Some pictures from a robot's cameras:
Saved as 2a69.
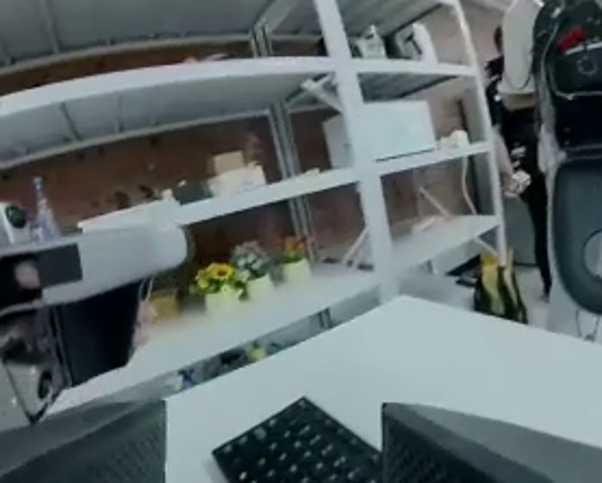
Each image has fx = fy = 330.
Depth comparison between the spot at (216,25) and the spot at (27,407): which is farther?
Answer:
the spot at (216,25)
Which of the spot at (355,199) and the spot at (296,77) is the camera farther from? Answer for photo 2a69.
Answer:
the spot at (355,199)
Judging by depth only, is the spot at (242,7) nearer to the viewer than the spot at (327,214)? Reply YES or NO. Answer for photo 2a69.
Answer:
YES
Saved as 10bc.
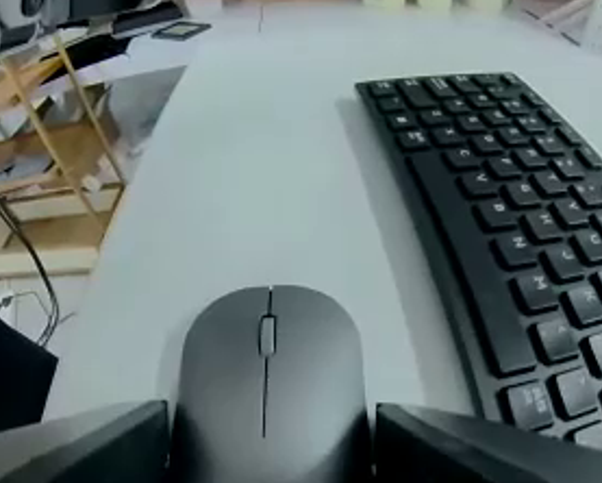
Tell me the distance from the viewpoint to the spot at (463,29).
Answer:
0.74 meters
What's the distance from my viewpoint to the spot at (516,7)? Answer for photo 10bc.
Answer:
0.94 meters
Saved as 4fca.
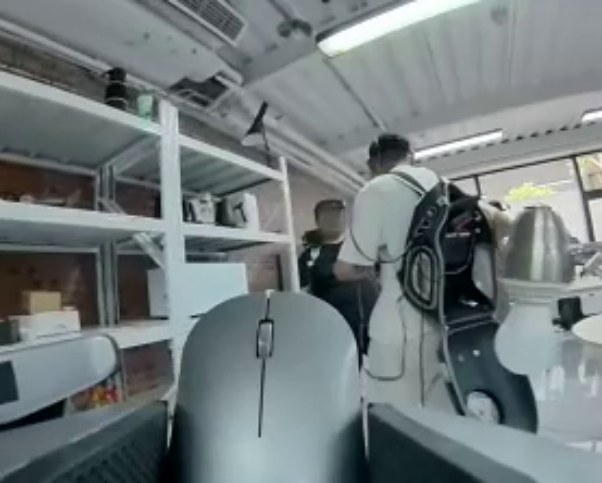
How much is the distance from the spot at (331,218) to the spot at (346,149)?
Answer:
2.03 meters
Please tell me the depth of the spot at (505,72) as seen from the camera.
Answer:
2.68 meters
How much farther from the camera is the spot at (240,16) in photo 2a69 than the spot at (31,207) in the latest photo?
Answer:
0.54 meters
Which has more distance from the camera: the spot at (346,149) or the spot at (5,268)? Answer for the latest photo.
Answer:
the spot at (346,149)
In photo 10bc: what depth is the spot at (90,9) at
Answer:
0.12 meters
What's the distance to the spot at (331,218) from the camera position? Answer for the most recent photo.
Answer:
2.13 meters
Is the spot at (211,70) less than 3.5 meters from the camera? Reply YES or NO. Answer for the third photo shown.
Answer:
YES
